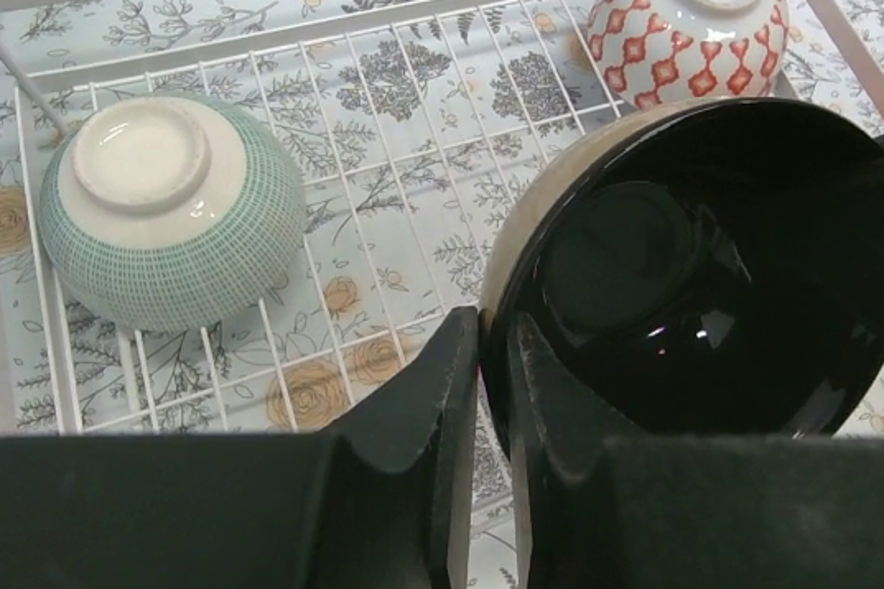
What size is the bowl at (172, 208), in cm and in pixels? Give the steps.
Physical size ≈ 9.6 cm
Edges: (172, 96), (172, 329)
Size in the image = 329 - 96 = 233 px
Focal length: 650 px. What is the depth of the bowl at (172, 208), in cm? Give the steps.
Distance = focal length * physical size / size in the image = 650 * 9.6 / 233 = 26.8 cm
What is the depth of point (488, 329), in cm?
13.0
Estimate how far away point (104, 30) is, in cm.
37.9
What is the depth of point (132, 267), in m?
0.248
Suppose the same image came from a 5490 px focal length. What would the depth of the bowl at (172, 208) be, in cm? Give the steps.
Distance = focal length * physical size / size in the image = 5490 * 9.6 / 233 = 226.2 cm
